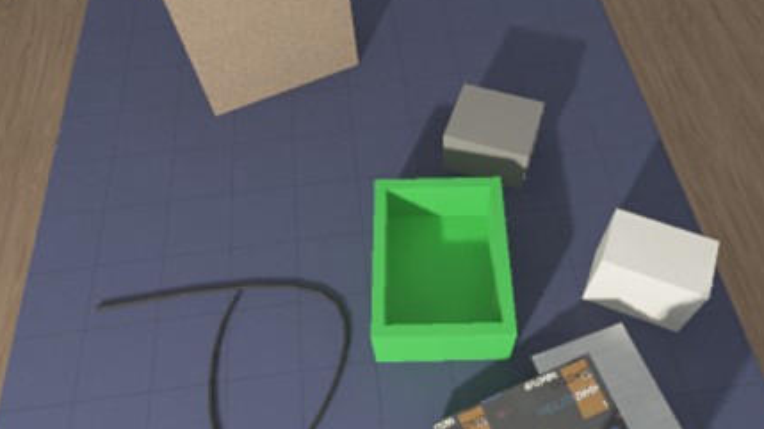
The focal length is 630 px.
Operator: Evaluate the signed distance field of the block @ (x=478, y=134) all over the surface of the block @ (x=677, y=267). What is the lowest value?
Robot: About 84 mm.
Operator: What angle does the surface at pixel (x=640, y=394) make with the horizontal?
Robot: About 0°.
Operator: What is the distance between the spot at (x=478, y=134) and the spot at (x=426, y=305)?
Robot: About 148 mm.
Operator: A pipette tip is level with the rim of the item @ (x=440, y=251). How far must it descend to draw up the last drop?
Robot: About 44 mm.
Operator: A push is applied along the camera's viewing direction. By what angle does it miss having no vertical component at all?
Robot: About 59°.
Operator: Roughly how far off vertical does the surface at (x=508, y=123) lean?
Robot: About 90°.
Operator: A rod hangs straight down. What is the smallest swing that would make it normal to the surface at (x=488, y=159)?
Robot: About 90°.
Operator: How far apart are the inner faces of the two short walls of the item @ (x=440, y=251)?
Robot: About 113 mm.
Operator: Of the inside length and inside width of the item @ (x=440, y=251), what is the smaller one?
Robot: About 83 mm.
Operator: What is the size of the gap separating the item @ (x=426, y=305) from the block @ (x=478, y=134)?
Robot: About 29 mm.
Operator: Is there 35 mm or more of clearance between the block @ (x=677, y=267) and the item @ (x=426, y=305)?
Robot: Yes.
